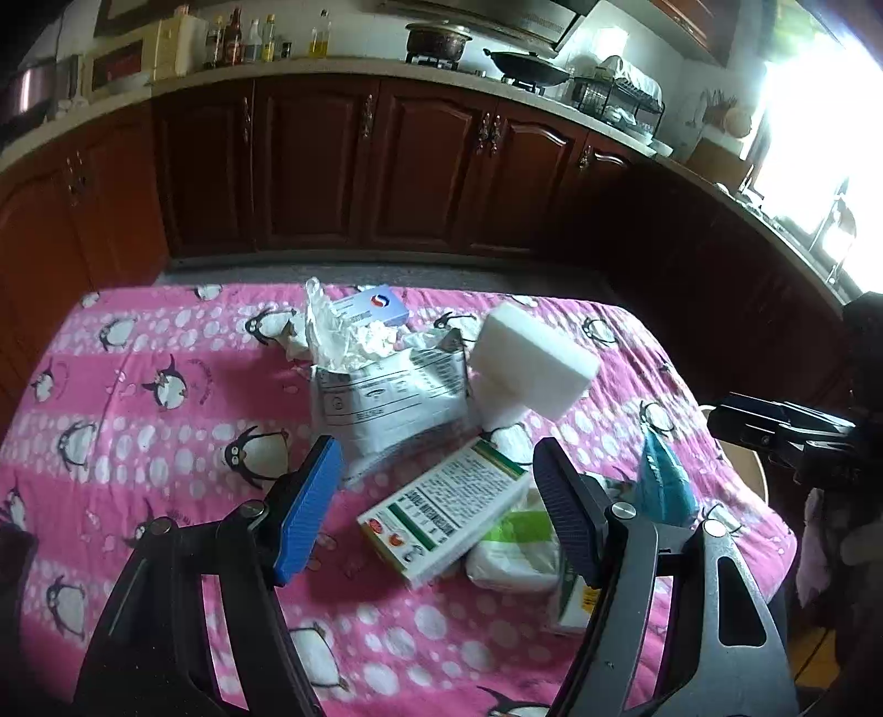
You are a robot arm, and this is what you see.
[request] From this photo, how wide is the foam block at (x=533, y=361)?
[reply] 58 mm
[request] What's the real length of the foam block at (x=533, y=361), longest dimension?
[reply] 84 mm
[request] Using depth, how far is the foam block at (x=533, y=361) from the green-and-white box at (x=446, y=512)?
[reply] 114 mm
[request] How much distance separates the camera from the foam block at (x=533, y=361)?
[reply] 225 mm
